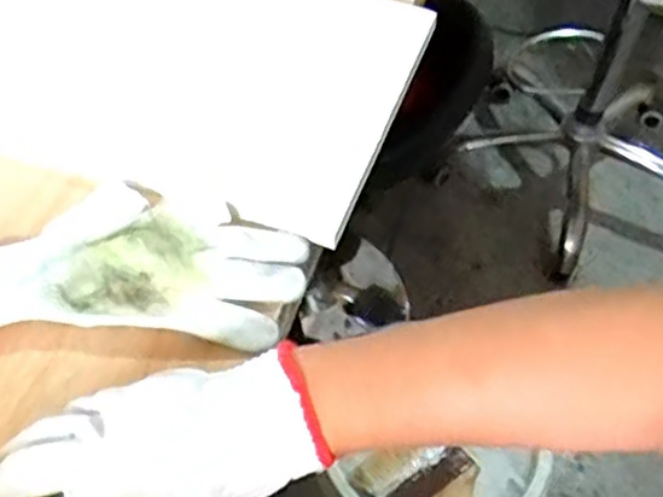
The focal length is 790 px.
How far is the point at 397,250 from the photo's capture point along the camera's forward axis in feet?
5.210

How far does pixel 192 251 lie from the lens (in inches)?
19.02

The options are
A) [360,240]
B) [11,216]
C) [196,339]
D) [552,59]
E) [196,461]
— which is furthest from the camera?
[552,59]

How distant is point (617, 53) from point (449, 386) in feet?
4.106

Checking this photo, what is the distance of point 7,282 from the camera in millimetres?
463

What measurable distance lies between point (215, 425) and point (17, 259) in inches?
7.66

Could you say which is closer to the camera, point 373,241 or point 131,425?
point 131,425

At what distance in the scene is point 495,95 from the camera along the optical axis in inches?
69.93

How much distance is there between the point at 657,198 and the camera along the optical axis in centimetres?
163.2

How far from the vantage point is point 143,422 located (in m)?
0.362

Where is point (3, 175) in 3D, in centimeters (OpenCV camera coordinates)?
(-22.8, -5.1, 54.3)

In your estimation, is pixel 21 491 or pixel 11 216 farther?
pixel 11 216

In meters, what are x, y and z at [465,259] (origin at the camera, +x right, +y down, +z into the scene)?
(0.267, 0.023, 1.579)

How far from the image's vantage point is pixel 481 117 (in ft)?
5.931

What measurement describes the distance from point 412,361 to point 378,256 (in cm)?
119.7

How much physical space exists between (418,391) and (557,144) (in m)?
1.400

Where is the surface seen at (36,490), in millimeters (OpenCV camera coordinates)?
(-134, 110, 356)

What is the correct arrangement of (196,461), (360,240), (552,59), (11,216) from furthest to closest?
(552,59), (360,240), (11,216), (196,461)

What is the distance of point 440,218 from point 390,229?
0.107m

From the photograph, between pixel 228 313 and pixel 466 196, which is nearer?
pixel 228 313

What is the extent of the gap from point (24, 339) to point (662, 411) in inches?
13.42

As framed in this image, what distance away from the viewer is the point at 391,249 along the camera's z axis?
1.594 m

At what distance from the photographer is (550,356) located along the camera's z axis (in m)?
0.354
